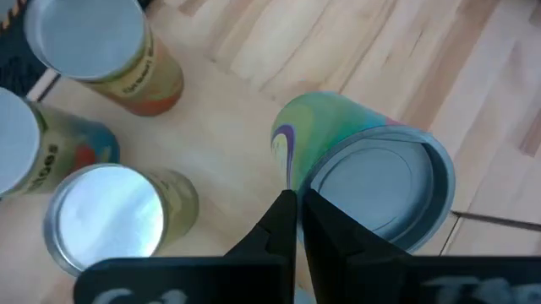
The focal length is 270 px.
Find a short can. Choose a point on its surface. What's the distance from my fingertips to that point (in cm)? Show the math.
Where the fingertips would meet: pixel (298, 202), depth ≈ 11.0 cm
Short can: pixel (127, 206), depth ≈ 15.9 cm
Ahead = object depth - fingertip depth = 15.9 - 11.0 = 4.9 cm
Right of the fingertips ≈ -9.5 cm
Down from the fingertips ≈ 1.1 cm
Total distance = √(ahead² + right² + down²) = √(4.9² + (-9.5)² + 1.1²) = 10.7 cm
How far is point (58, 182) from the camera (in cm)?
18.7
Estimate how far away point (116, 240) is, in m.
0.16
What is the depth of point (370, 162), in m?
0.12
